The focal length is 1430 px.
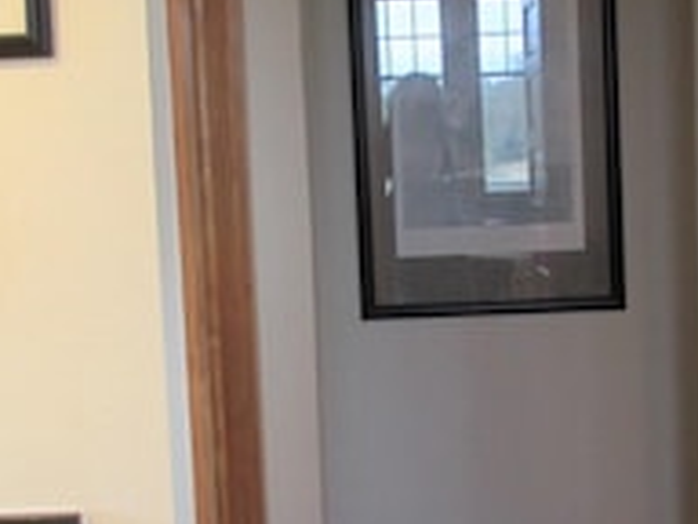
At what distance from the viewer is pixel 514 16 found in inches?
147

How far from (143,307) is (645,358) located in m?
2.20

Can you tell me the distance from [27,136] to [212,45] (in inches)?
35.2

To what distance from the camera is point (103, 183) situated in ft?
6.23

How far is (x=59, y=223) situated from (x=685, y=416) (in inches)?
93.2

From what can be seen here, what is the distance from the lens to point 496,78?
375 cm

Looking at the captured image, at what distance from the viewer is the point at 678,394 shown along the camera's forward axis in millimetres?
3831

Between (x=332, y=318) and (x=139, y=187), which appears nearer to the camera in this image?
(x=139, y=187)

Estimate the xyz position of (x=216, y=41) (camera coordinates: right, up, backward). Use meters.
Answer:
(-0.25, 0.42, -2.74)

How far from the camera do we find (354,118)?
376 cm

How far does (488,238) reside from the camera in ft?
12.5

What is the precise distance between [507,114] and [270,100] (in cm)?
104

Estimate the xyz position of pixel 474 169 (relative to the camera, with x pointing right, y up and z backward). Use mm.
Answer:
(331, 244, -3773)

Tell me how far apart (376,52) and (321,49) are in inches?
5.6

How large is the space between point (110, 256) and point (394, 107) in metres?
1.95

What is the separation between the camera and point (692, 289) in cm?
379

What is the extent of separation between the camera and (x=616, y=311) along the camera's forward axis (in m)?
3.81

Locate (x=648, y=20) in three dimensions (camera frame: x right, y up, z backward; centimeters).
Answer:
(79, 63, -375)

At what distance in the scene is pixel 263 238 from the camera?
2891 millimetres
